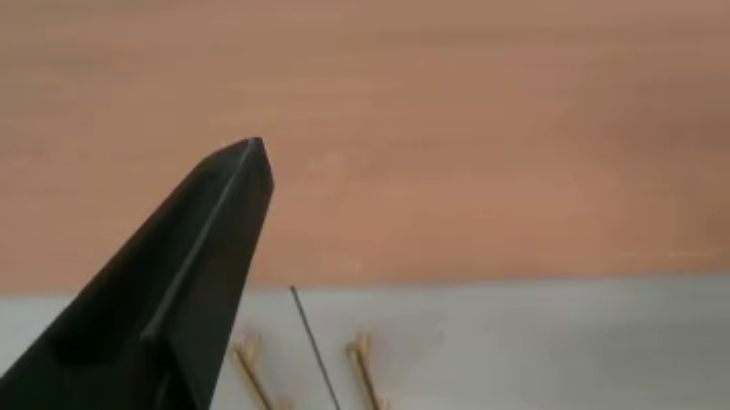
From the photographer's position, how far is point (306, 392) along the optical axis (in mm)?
546

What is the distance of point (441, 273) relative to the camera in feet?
1.316

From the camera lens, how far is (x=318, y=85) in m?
0.558

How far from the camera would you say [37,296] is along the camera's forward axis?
447 mm

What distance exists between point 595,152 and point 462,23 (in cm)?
20.9

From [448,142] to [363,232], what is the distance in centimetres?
10.1

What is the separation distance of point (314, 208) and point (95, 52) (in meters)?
0.319

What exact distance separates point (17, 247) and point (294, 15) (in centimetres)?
31.5

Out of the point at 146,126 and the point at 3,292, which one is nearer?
the point at 3,292

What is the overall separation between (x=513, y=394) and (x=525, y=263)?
18.1 centimetres

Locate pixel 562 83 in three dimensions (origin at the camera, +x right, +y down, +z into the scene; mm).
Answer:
(161, -99, 515)

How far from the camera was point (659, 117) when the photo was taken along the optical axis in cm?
46.8

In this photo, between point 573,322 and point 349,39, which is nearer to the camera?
point 573,322

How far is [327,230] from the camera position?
1.442ft

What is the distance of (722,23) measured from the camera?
54.5 centimetres

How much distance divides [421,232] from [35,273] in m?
0.247

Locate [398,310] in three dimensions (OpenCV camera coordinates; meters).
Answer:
(0.024, 0.068, 0.433)

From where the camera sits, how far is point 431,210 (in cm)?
43.8

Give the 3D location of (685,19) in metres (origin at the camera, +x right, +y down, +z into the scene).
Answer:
(0.291, -0.169, 0.558)

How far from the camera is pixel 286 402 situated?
0.561 metres

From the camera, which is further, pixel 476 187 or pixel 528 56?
pixel 528 56
